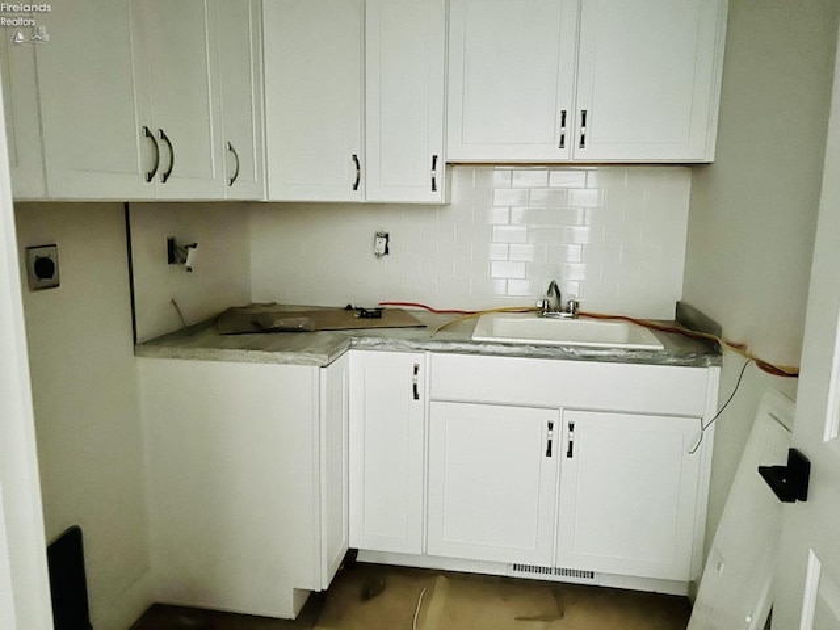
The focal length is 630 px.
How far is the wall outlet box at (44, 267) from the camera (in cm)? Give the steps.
Edges: (42, 244), (42, 290)
Physical size ≈ 11.6 cm
Size in pixels = 290 - 244 = 46 px
Distance from the camera = focal length · physical size / size in pixels = 630 · 11.6 / 46 = 158.9 cm
